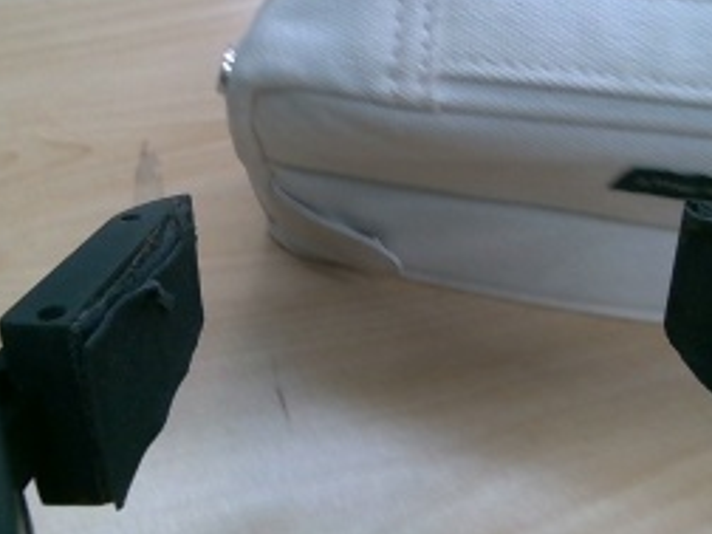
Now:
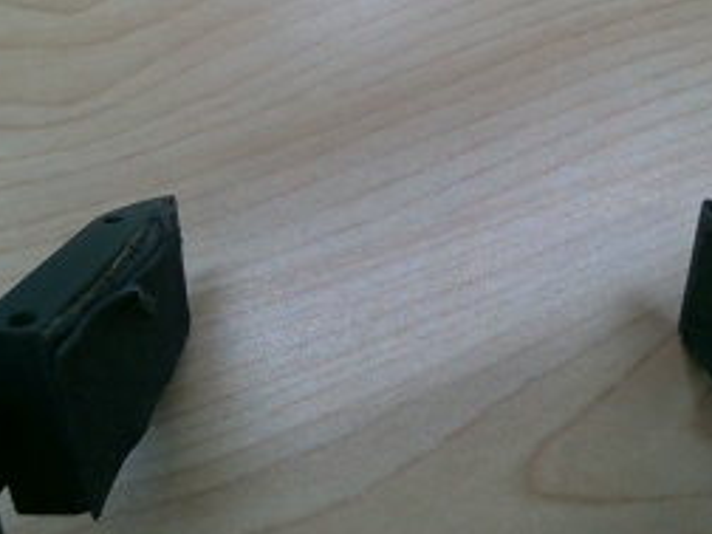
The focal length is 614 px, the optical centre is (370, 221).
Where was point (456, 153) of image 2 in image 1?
out of view
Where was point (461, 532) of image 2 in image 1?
out of view
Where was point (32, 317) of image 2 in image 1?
on the gripper
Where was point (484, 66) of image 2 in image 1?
out of view
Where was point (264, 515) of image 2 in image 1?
out of view
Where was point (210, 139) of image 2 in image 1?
out of view
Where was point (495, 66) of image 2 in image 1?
out of view
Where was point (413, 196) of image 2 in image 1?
out of view
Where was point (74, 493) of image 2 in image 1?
on the gripper
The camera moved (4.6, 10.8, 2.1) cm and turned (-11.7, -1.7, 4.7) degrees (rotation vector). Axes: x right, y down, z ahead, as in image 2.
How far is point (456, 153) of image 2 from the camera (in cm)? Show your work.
Match in image 1: out of view, so can't triangulate
Estimated depth ≈ 11.5 cm
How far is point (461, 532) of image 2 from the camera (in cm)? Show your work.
Match in image 1: out of view, so can't triangulate
Estimated depth ≈ 8.7 cm
